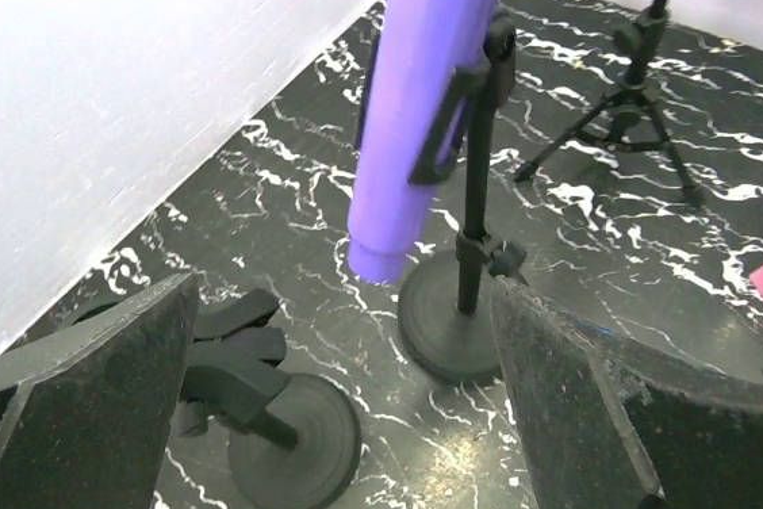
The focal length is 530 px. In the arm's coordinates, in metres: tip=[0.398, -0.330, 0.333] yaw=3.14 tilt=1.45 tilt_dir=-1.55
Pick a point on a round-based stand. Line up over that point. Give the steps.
Round-based stand: pixel (295, 482)
Spot straight below the gripper: (419, 465)
Gap right in the image ≈ -0.095 m
Gap up in the image ≈ -0.012 m
Image right, in the arm's axes = (cos(yaw), sin(yaw)) = (cos(3.14), sin(3.14)) = (-1.000, 0.002)
Image up, in the arm's axes = (-sin(yaw), cos(yaw)) = (-0.002, -1.000)
Move = gap right · image right + gap up · image up = -0.095 · (-1.000, 0.002) + (-0.012) · (-0.002, -1.000) = (0.095, 0.012) m
Target = tip + move = (0.398, -0.330) + (0.095, 0.012) = (0.493, -0.318) m
Distance to move = √(0.095² + 0.012²) = 0.096 m
Lined up before moving (within 0.02 m)? 0.096 ≥ 0.02, so no
